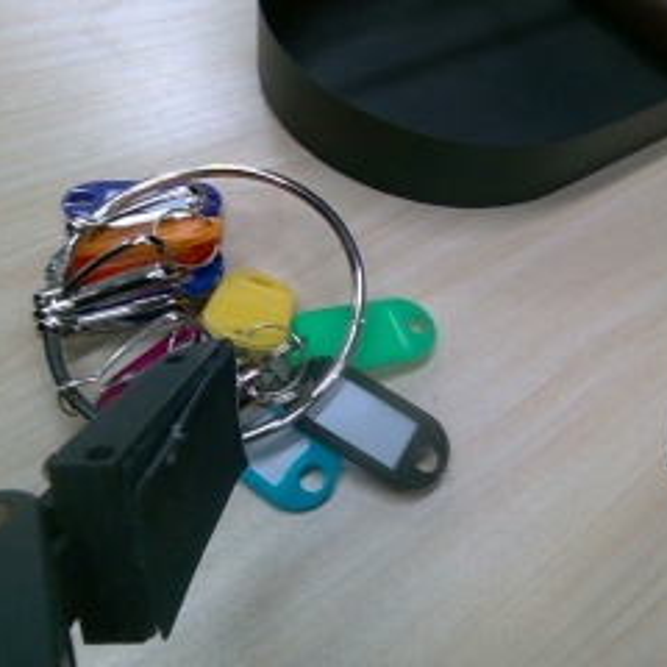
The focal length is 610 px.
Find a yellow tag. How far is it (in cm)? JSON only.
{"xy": [245, 315], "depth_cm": 16.1}
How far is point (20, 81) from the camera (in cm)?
21.6
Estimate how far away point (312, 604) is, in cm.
14.2
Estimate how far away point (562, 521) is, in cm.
16.4
